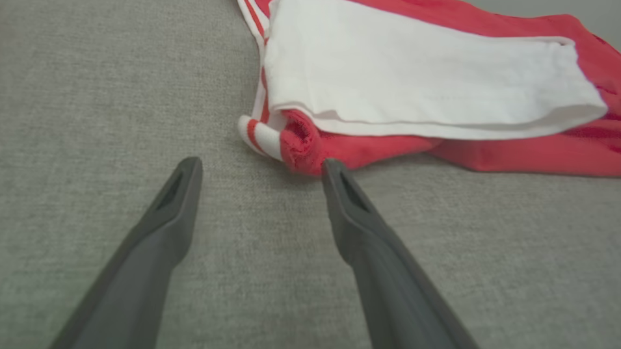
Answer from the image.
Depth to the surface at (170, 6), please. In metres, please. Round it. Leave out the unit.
0.17
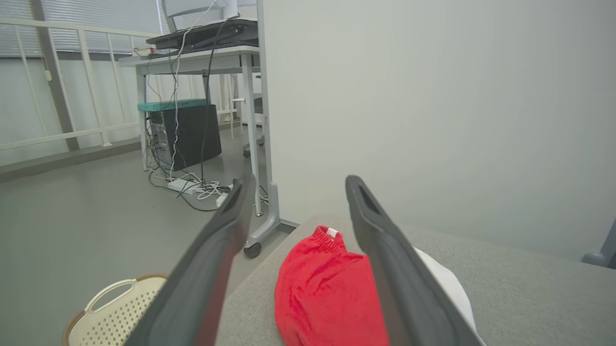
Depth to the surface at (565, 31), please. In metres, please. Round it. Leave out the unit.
0.46
